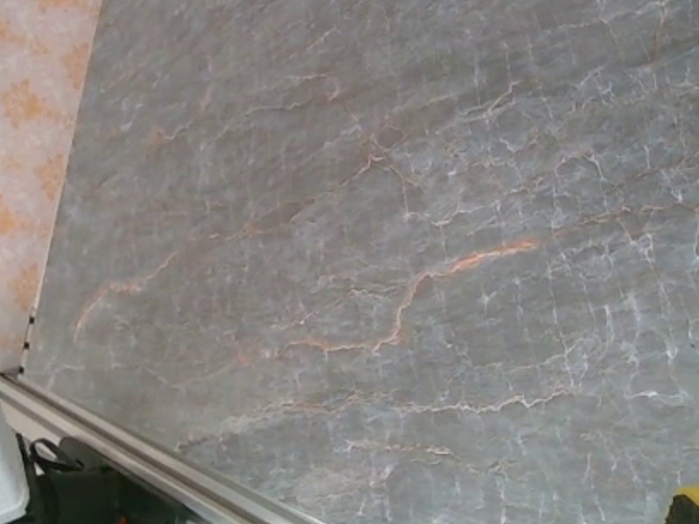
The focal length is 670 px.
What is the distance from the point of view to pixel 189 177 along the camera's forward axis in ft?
1.930

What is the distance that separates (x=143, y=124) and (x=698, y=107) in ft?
1.635

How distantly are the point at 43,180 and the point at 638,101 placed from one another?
70.2cm

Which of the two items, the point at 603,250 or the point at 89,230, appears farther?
the point at 89,230

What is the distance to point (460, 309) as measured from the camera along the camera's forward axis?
39.4 cm

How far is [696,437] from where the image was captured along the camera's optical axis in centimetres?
30.5

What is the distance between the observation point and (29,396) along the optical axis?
0.711 metres

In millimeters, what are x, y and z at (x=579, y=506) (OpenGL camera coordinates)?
(113, -120, -332)

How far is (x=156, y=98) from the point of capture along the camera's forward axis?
64.5 cm

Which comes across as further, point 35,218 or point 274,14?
point 35,218

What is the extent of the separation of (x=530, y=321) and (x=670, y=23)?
168 mm

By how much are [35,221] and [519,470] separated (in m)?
0.679

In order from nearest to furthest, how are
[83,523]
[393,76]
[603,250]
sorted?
[603,250] < [393,76] < [83,523]

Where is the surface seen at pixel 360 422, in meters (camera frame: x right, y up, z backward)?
(0.007, -0.101, -0.425)

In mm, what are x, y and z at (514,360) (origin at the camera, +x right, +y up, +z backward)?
(89, -53, -366)

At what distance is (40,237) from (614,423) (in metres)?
0.714

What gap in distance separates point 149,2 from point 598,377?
583 millimetres

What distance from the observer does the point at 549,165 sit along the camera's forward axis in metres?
0.373

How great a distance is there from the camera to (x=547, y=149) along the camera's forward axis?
1.232 ft

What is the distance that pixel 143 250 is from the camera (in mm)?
616

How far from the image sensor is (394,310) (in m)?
0.422

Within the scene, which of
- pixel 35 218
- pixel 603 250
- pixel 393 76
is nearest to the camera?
pixel 603 250

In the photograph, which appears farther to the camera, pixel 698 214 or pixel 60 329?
pixel 60 329
